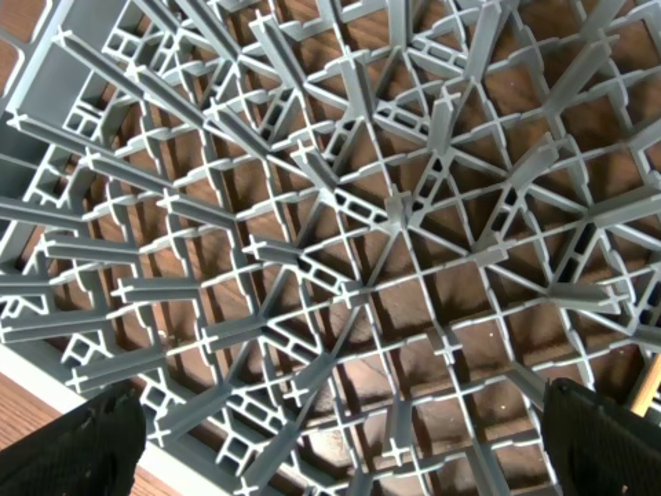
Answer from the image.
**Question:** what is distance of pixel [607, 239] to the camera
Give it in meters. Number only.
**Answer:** 0.269

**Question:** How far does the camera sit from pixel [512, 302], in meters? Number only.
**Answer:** 0.279

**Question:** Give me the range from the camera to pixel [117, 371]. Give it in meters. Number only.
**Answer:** 0.270

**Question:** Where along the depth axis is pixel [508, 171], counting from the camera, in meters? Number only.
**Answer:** 0.278

